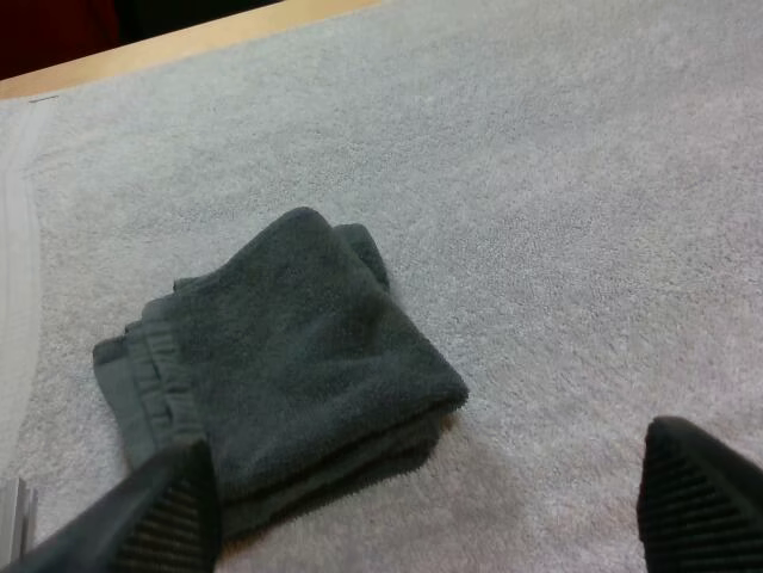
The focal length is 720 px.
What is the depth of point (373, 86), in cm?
56.0
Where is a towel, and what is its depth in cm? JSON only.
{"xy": [284, 357], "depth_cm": 33.0}
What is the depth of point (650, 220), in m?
0.43
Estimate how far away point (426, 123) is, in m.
0.52
